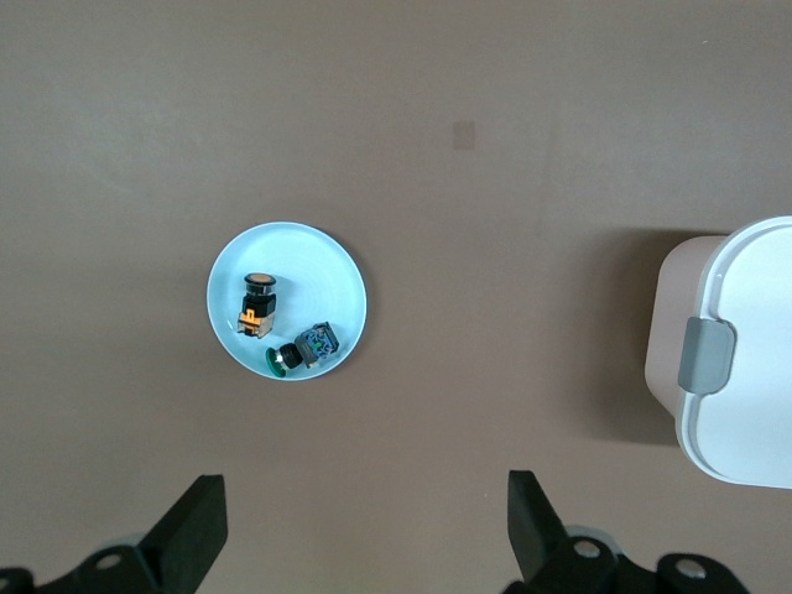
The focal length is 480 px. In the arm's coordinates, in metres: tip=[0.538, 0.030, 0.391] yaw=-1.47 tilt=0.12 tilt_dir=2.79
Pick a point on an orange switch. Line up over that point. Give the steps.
Orange switch: at (256, 303)
Going straight down, the gripper lands at: (409, 287)
Error right in the image ≈ -0.168 m
Error up in the image ≈ -0.010 m
Image right, in the arm's axes = (cos(yaw), sin(yaw)) = (cos(-1.47), sin(-1.47)) = (0.101, -0.995)
Image up, in the arm's axes = (-sin(yaw), cos(yaw)) = (0.995, 0.101)
Move = error right × image right + error up × image up = -0.168 × (0.101, -0.995) + (-0.010) × (0.995, 0.101) = (-0.027, 0.166) m
Goal = tip + move = (0.538, 0.030) + (-0.027, 0.166) = (0.511, 0.196) m
Length of the move = √((-0.027)² + 0.166²) = 0.168 m
Already lined up (within 0.02 m)? 0.168 ≥ 0.02, so no
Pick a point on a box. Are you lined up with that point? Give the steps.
Box: at (743, 359)
Going straight down, the gripper lands at: (409, 287)
Error right in the image ≈ 0.290 m
Error up in the image ≈ -0.039 m
Image right, in the arm's axes = (cos(yaw), sin(yaw)) = (cos(-1.47), sin(-1.47)) = (0.101, -0.995)
Image up, in the arm's axes = (-sin(yaw), cos(yaw)) = (0.995, 0.101)
Move = error right × image right + error up × image up = 0.290 × (0.101, -0.995) + (-0.039) × (0.995, 0.101) = (-0.010, -0.292) m
Goal = tip + move = (0.538, 0.030) + (-0.010, -0.292) = (0.528, -0.262) m
Length of the move = √((-0.010)² + (-0.292)²) = 0.292 m
Lined up (within 0.02 m)? 0.292 ≥ 0.02, so no
